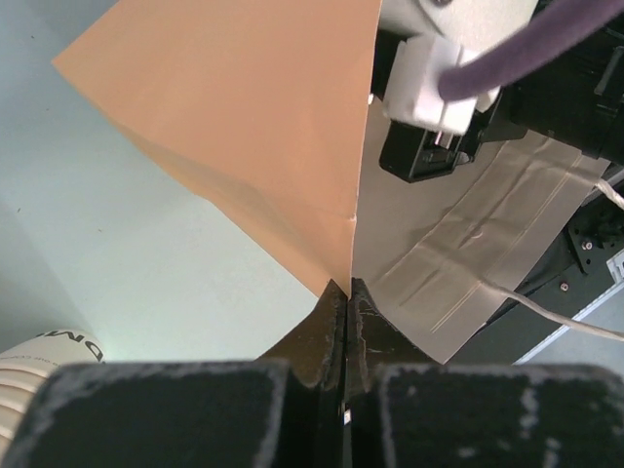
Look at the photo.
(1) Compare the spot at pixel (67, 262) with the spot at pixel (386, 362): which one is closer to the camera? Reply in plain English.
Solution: Between the spot at pixel (386, 362) and the spot at pixel (67, 262), the nearer to the camera turns out to be the spot at pixel (386, 362).
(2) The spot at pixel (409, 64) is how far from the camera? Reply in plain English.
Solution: From the viewpoint of this photo, the spot at pixel (409, 64) is 0.094 m away.
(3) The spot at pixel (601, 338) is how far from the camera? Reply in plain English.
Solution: The scene depth at the spot at pixel (601, 338) is 0.476 m.
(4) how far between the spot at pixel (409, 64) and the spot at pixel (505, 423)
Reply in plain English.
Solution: Between the spot at pixel (409, 64) and the spot at pixel (505, 423), the distance is 0.084 m.
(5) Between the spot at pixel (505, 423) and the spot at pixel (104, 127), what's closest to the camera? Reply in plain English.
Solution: Measured from the camera, the closer of the spot at pixel (505, 423) and the spot at pixel (104, 127) is the spot at pixel (505, 423).
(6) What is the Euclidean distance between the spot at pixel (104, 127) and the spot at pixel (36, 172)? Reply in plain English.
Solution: The 3D distance between the spot at pixel (104, 127) and the spot at pixel (36, 172) comes to 0.060 m.
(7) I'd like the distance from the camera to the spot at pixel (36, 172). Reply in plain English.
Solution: Relative to the camera, the spot at pixel (36, 172) sits at a depth of 0.339 m.
